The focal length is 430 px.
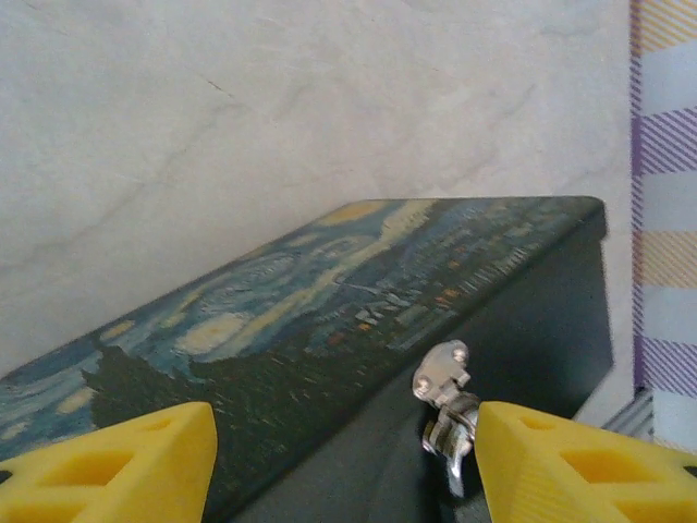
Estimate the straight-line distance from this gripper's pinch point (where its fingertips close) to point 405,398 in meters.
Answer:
0.031

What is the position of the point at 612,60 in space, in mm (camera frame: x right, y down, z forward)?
(352, -263, 551)

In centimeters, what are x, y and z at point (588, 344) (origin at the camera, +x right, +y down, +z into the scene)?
(10.6, 3.5, 18.2)

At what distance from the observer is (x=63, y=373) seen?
0.186 m

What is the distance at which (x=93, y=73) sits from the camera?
22.1 centimetres

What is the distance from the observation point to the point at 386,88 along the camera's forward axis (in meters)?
0.335

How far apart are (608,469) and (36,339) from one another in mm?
247

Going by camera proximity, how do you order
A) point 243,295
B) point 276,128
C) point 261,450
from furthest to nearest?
point 276,128
point 243,295
point 261,450

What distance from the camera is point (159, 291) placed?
0.813 feet

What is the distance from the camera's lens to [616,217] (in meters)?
0.586

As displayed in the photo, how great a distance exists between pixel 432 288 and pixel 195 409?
93 mm

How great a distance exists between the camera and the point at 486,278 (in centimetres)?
14.6

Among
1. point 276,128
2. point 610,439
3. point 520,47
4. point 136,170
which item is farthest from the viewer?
point 520,47

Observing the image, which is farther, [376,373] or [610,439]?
[376,373]

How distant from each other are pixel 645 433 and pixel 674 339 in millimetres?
164

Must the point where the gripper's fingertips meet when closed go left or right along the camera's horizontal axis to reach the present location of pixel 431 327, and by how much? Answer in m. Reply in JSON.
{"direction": "right", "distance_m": 0.026}

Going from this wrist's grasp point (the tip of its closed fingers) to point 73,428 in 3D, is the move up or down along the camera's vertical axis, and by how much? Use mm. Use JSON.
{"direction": "down", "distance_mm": 19}

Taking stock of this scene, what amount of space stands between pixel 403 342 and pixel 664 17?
0.745 metres

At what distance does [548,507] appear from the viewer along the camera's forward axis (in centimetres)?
6.3

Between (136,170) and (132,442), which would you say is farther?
(136,170)

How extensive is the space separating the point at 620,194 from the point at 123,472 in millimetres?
683

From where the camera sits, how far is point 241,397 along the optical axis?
12.6 centimetres

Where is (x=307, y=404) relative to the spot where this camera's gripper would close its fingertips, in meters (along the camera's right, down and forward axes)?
(-0.010, 0.003, 0.021)

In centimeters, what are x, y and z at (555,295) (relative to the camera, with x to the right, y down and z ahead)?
(8.1, 1.2, 16.1)

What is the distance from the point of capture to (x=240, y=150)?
27.0 cm

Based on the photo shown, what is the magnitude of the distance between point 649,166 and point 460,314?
69.5 cm
